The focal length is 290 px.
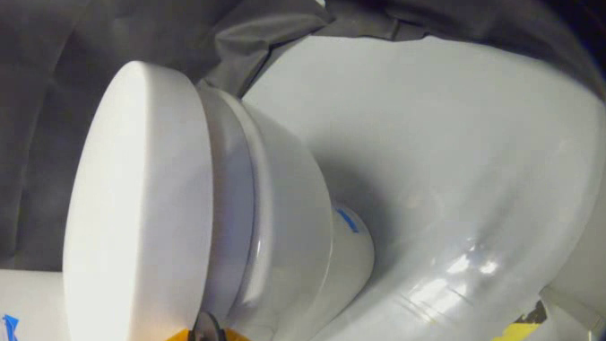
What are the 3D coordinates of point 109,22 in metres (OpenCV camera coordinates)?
(-0.449, -0.496, 0.552)

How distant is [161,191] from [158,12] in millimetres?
784

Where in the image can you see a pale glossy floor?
(461, 161)

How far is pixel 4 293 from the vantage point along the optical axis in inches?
9.78

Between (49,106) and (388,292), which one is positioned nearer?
(388,292)

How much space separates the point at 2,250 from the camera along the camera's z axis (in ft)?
1.869

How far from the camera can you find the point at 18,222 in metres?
0.604

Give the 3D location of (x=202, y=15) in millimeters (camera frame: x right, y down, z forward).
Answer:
(-241, -549, 712)

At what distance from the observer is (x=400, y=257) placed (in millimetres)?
456

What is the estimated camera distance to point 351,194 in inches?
21.51

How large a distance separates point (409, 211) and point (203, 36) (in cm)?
77.3

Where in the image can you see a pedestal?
[348, 250]

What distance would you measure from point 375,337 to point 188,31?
0.964 meters

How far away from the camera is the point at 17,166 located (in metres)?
0.542

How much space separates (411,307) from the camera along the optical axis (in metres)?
0.400

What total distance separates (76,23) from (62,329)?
0.826 meters

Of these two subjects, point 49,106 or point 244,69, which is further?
point 244,69

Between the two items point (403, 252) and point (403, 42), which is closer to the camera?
point (403, 252)

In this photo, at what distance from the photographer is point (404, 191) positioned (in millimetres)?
494

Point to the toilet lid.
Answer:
(134,223)

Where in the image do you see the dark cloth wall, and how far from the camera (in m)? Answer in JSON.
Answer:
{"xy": [4, 117], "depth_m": 0.451}
